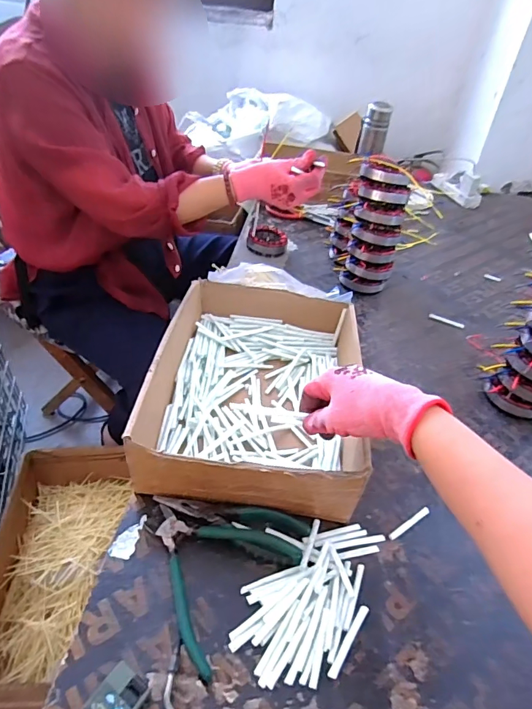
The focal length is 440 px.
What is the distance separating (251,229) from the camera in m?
0.915

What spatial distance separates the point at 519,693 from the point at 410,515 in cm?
16.7

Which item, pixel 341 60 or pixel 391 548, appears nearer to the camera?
pixel 391 548

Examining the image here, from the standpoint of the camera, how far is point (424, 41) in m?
1.594

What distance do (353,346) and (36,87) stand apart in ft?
1.976

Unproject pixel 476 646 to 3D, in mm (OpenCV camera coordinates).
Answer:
(187, 260, 392)

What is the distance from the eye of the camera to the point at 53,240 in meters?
0.820

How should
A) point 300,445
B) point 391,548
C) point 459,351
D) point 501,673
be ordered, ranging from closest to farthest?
point 501,673, point 391,548, point 300,445, point 459,351

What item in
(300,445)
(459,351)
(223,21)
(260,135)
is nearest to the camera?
(300,445)

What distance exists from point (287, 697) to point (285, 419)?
0.288 metres

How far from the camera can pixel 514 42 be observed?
1218 mm

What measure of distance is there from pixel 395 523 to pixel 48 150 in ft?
2.390

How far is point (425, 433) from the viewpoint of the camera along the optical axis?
315 mm

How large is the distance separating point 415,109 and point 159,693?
6.409 feet

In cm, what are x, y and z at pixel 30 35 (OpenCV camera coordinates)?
(-35.3, -48.0, 66.2)

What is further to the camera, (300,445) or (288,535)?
(300,445)

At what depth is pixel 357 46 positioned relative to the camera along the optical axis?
1.639 meters

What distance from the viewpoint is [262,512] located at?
1.489 feet

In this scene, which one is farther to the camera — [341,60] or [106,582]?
[341,60]

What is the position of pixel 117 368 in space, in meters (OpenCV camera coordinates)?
(-0.306, 0.028, 0.906)

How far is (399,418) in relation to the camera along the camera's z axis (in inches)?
13.12

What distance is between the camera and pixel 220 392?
579 millimetres

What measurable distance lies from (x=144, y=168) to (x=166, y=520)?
28.16 inches
